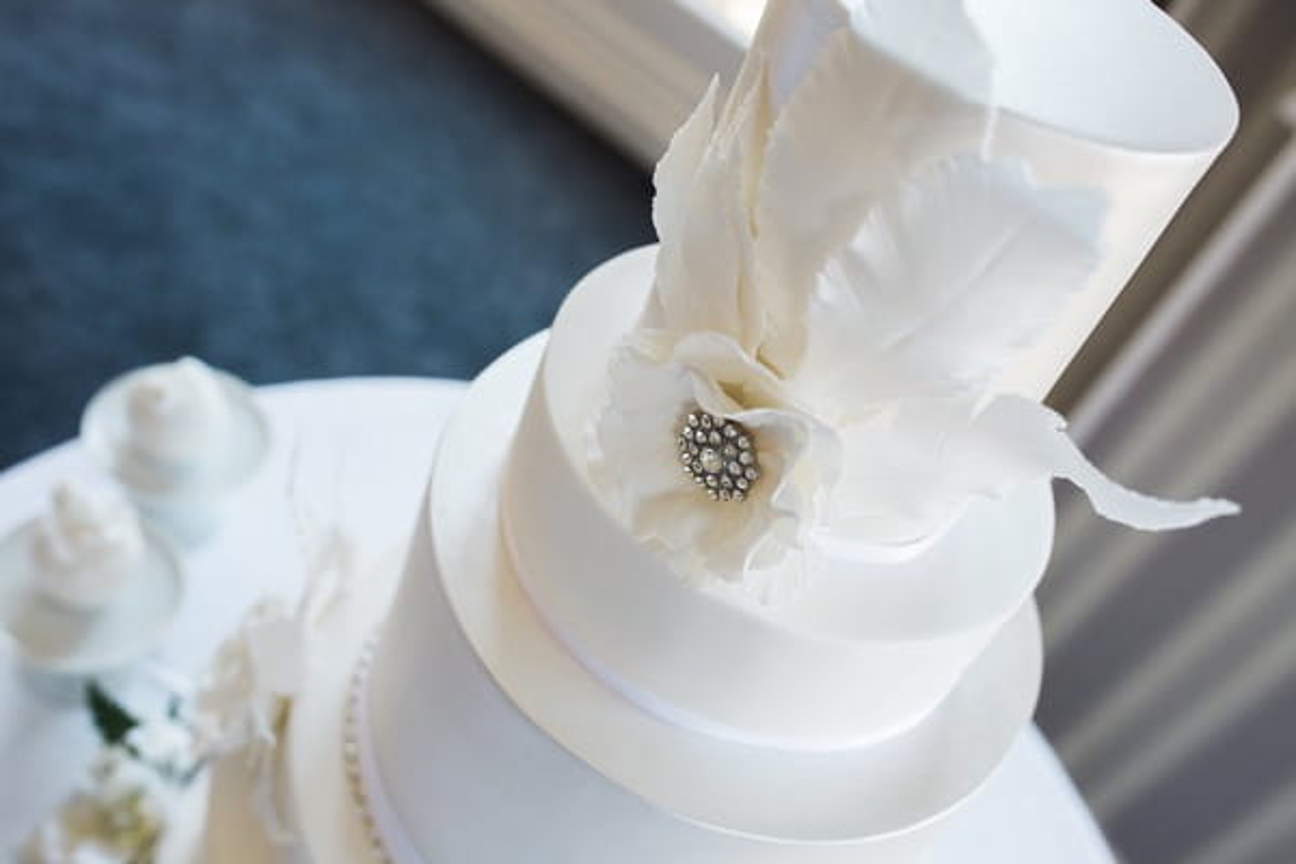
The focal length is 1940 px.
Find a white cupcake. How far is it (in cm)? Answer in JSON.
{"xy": [87, 547], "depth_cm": 102.3}
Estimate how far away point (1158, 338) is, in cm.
140.5
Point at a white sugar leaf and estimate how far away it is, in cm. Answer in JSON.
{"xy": [970, 465], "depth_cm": 65.1}
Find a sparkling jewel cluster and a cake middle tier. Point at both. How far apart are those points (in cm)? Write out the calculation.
Sparkling jewel cluster: at (718, 454), depth ≈ 63.9 cm
Cake middle tier: at (722, 627), depth ≈ 68.7 cm
Gap in the image plane ≈ 6.2 cm
Depth gap = 68.7 − 63.9 = 4.8 cm
Total distance = √(gap in the image plane² + depth gap²) = √(6.2² + 4.8²) = 7.8 cm
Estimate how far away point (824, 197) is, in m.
0.624
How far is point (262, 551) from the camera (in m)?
1.126
